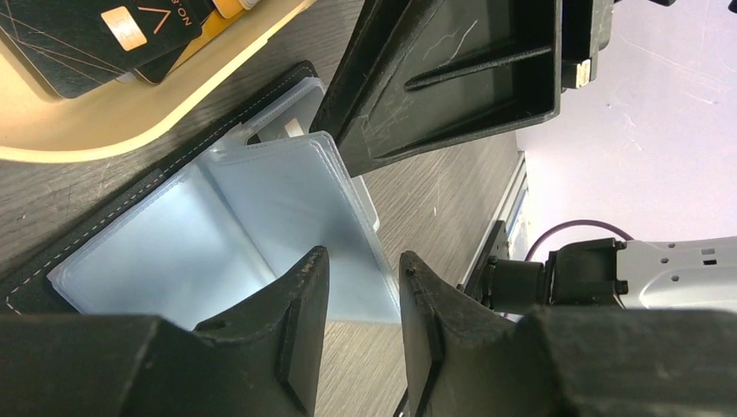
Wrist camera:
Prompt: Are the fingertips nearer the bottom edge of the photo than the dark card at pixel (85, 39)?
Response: Yes

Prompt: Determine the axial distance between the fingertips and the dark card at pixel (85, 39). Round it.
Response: 2 cm

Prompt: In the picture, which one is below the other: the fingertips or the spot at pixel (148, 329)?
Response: The spot at pixel (148, 329)

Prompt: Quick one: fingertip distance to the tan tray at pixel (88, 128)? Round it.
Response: 10 cm

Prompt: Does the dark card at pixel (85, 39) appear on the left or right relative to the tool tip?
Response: Left

